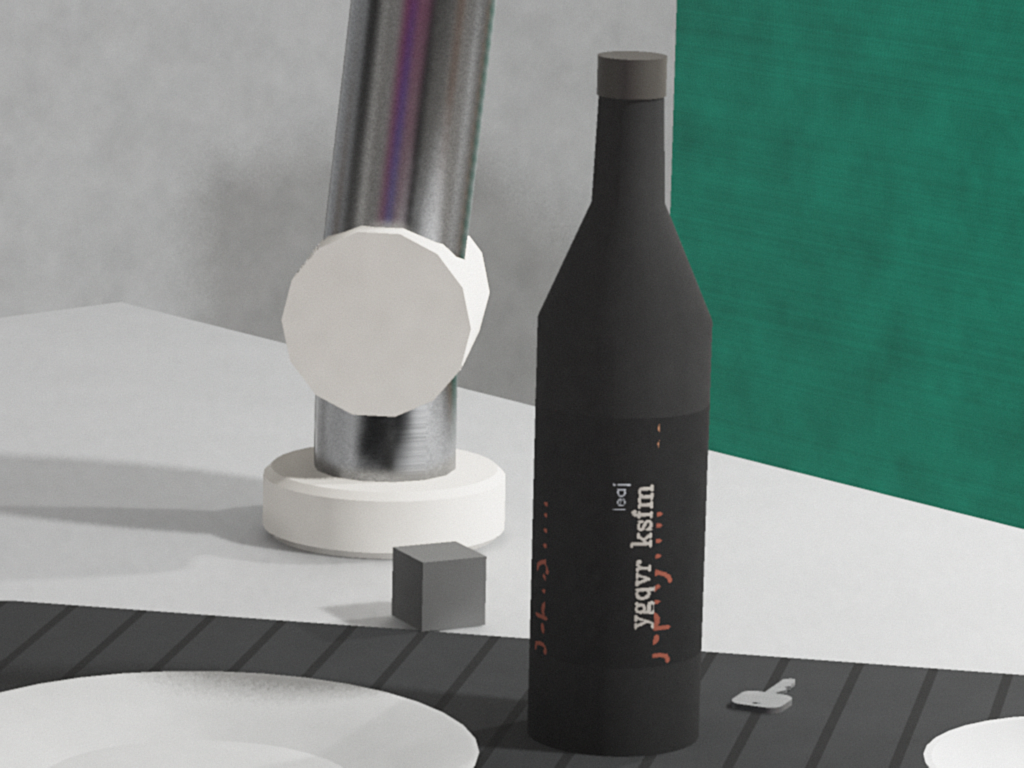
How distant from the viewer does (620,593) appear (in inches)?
75.32

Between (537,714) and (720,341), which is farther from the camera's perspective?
(720,341)

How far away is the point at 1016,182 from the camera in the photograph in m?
3.941

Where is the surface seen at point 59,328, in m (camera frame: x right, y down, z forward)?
(-0.290, -0.036, 2.853)

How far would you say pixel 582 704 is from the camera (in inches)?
75.84

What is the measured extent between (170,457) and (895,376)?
1680 mm

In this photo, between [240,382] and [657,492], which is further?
[240,382]

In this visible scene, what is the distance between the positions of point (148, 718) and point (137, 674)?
1.29 inches

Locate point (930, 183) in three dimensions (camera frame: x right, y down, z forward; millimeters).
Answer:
(378, -181, 4018)

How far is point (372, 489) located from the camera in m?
2.269

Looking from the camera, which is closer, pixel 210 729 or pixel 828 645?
pixel 210 729

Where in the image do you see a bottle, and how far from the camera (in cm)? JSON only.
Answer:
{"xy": [621, 453], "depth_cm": 190.1}

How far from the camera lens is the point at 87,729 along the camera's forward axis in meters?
1.919

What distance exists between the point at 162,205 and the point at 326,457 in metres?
3.388

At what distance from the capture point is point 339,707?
76.25 inches

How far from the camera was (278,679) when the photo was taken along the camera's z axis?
6.435 feet

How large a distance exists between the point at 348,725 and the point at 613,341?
0.203 meters

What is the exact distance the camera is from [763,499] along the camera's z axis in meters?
2.423
